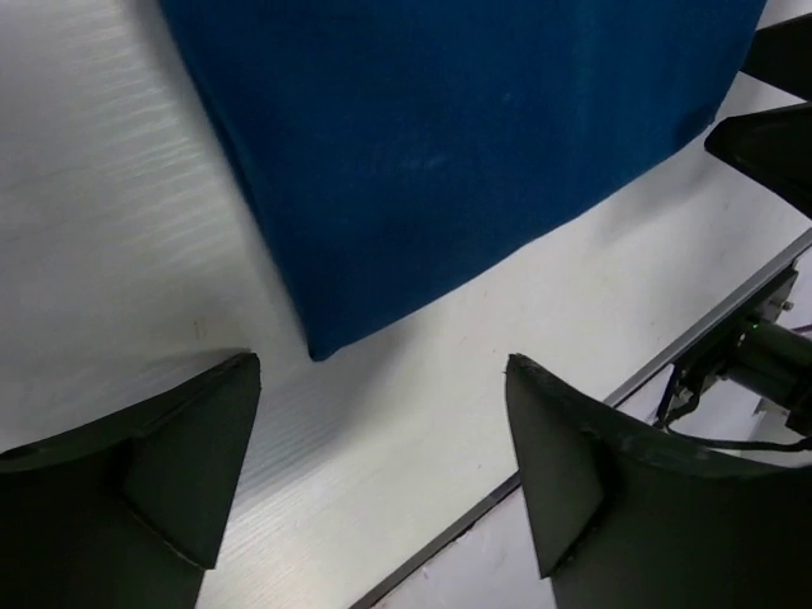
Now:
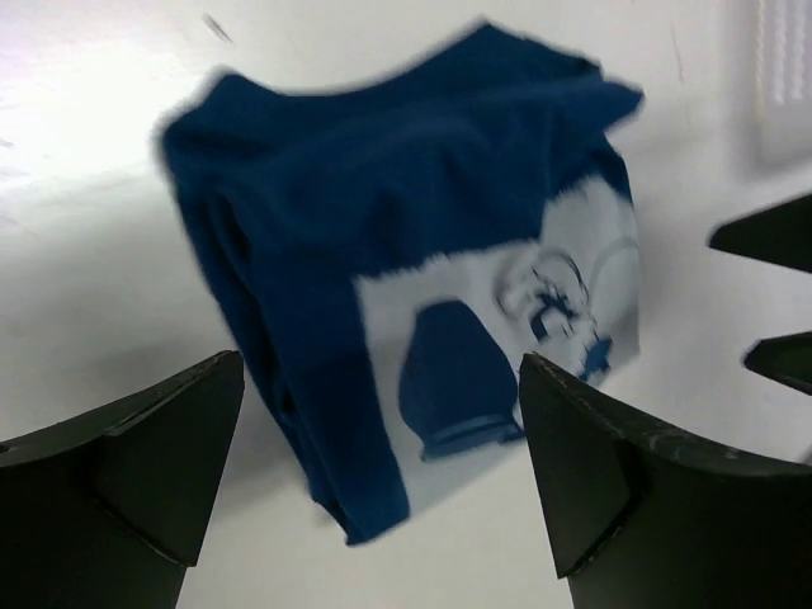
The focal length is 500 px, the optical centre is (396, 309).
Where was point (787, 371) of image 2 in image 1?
moved
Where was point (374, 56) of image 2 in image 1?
out of view
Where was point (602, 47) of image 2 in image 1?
out of view
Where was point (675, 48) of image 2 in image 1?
out of view
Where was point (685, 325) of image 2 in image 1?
out of view
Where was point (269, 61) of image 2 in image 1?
out of view
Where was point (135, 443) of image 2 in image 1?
on the gripper
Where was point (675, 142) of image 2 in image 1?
out of view
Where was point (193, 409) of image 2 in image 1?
on the gripper
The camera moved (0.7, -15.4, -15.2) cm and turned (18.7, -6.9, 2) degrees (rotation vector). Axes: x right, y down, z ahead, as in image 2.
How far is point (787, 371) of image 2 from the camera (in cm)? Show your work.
Match in image 1: it moved, so can't triangulate
Depth ≈ 18.5 cm
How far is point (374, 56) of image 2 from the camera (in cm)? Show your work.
Match in image 1: out of view, so can't triangulate
Depth ≈ 23.4 cm
